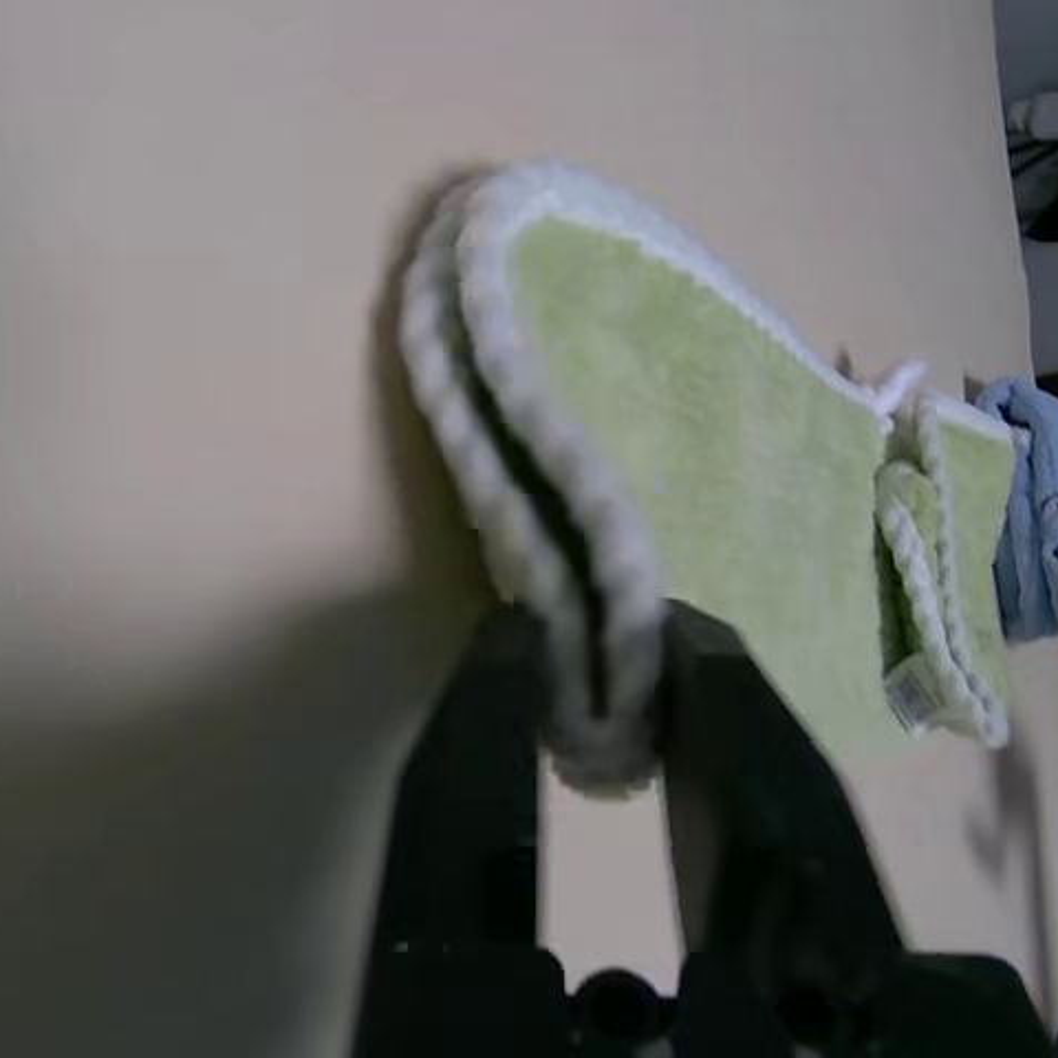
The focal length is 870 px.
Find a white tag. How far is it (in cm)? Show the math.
Position in the image: (913, 693)
Opposite edges: (900, 665), (930, 729)
Apparent size = sqrt((930 - 900)^2 + (729 - 665)^2) = 71 px
Actual size ≈ 2.6 cm
Distance from the camera = focal length * actual size / apparent size = 870 * 2.6 / 71 = 31.9 cm
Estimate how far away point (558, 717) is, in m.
0.112
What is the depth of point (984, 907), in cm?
42.0
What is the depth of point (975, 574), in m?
0.322
